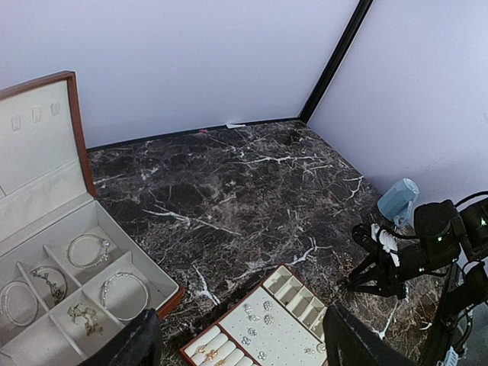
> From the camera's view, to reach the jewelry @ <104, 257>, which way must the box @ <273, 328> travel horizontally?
left
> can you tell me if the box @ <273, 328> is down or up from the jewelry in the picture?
down
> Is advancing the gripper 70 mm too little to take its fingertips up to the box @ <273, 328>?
yes
